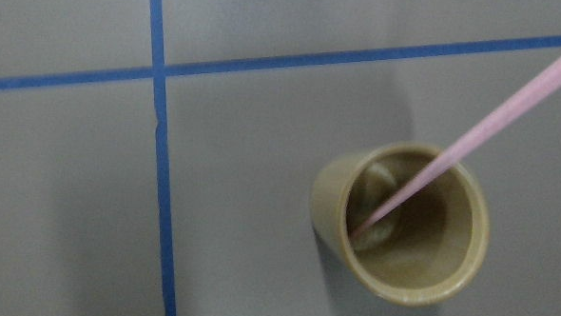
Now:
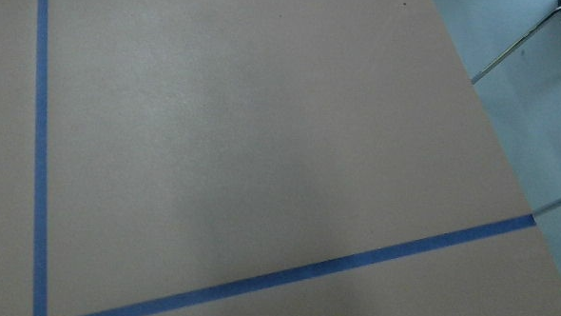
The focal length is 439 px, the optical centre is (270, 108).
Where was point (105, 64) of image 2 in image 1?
out of view
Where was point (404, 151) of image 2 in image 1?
out of view
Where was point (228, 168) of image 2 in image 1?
out of view
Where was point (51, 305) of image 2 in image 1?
[169, 51]
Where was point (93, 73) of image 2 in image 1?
out of view
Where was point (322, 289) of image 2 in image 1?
[407, 72]
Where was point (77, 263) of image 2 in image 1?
[190, 20]
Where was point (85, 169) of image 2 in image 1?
out of view
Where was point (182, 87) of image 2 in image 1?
out of view
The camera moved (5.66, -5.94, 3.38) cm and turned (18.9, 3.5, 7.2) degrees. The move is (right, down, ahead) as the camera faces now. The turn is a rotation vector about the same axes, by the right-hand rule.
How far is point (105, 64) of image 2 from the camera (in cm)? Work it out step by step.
In image 1: out of view, so can't triangulate
Estimated depth ≈ 41.8 cm
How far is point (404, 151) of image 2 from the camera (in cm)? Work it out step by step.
In image 1: out of view, so can't triangulate
Estimated depth ≈ 39.4 cm
